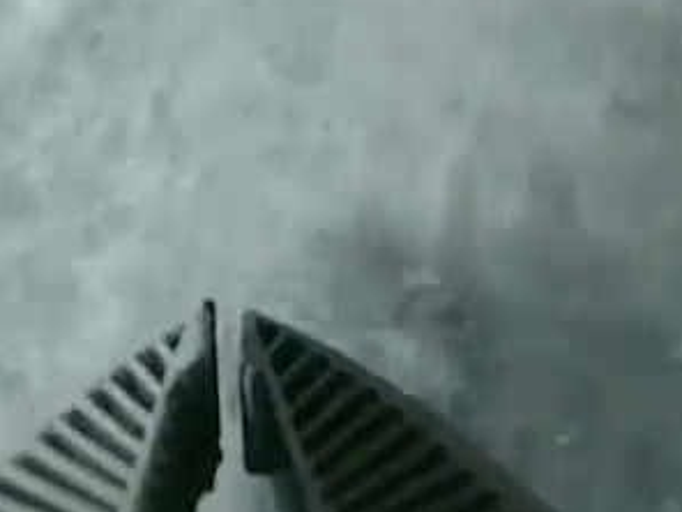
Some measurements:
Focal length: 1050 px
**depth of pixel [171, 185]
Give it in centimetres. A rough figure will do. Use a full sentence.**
The range from the camera to pixel [171, 185] is 15 centimetres.

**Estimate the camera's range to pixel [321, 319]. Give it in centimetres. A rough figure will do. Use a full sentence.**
Relative to the camera, pixel [321, 319] sits at a depth of 15 centimetres.

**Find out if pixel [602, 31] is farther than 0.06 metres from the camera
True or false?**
true

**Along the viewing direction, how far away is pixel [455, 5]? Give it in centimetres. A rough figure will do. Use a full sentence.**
The distance from the camera to pixel [455, 5] is 15 centimetres.

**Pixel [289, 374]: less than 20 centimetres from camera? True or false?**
true

